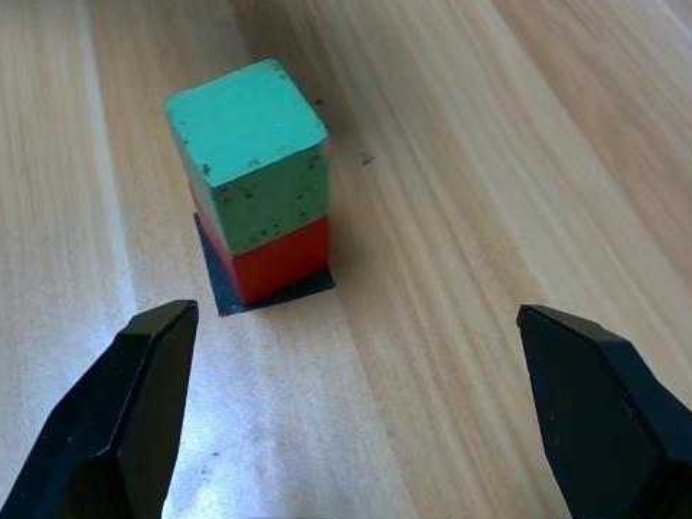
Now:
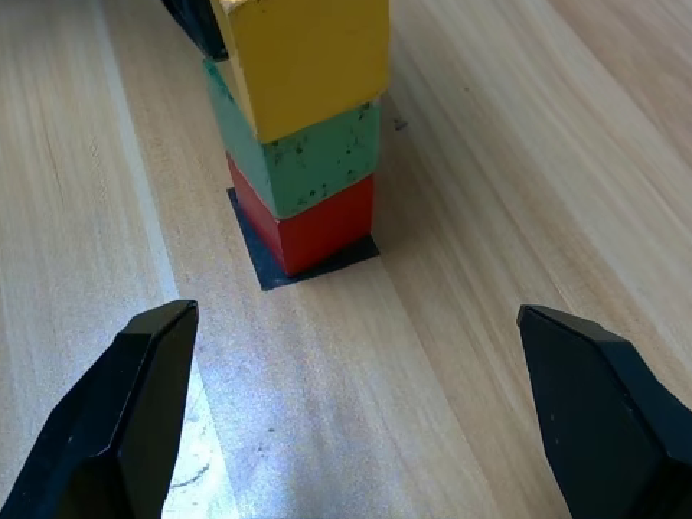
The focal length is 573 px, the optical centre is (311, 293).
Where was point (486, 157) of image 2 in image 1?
[447, 197]
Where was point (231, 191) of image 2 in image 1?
[196, 215]
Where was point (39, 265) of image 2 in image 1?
[6, 277]
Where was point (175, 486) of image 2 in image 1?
hidden
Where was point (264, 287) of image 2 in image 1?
[221, 313]
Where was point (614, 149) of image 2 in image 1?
[570, 196]
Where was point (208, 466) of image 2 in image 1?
hidden
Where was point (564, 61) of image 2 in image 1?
[531, 105]
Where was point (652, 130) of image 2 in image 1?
[608, 180]
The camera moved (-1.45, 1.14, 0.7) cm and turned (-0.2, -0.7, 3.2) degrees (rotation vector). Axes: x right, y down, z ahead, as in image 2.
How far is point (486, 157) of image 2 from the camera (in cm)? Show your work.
Match in image 1: (447, 197)
Lens distortion: small
Corrected for the turn = (447, 197) rotated by (0.2, 0.7, -3.2) degrees = (449, 187)
Disparity in x = 449 − 486 = -37 px
Pixels from centre = 449 − 311 = 138 px
Depth = (focal length × move right − pixels from centre × move ahead) ÷ disparity = (573 × (-1.45) − 138 × 0.7) ÷ (-37) = (-830.85 − 96.6) ÷ (-37) = -927.45 ÷ (-37) = 25.1 cm
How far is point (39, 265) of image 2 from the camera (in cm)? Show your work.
Match in image 1: (6, 277)
Lens distortion: small
Corrected for the turn = (6, 277) rotated by (0.2, 0.7, -3.2) degrees = (14, 292)
Disparity in y = 292 − 265 = 27 px
Pixels from centre = 292 − 293 = -1 px
Depth = (focal length × move down − pixels from centre × move ahead) ÷ disparity = (573 × 1.14 − (-1) × 0.7) ÷ 27 = (653.22 − (-0.7)) ÷ 27 = 653.92 ÷ 27 = 24.2 cm
